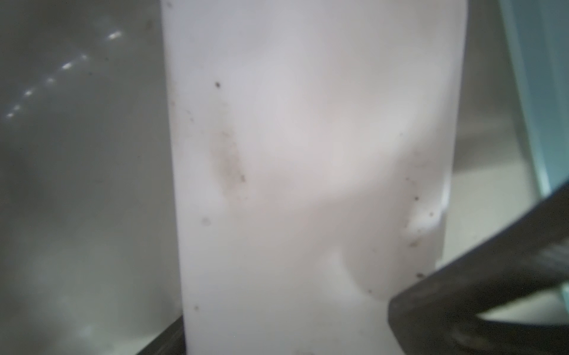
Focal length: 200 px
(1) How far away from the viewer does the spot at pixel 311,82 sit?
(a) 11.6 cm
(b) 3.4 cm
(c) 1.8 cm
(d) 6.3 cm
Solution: d
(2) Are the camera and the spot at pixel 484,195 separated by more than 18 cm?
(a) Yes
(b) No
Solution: b
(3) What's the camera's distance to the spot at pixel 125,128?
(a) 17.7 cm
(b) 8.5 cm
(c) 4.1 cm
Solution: b
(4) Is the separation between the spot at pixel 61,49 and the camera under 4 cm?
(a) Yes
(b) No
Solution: b
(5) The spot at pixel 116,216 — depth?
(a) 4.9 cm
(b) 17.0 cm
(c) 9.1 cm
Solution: c
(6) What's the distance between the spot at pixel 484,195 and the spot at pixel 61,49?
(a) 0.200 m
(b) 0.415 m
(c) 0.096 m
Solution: a
